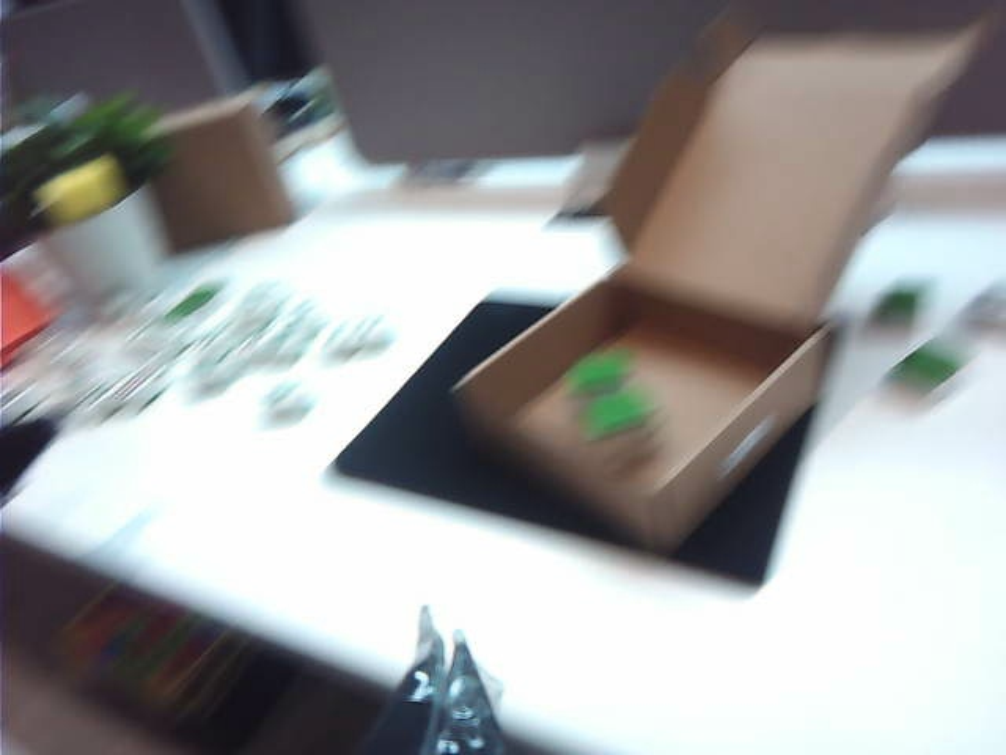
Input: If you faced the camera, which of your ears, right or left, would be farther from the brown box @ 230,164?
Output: left
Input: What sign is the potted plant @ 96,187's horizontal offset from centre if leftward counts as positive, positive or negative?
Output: positive
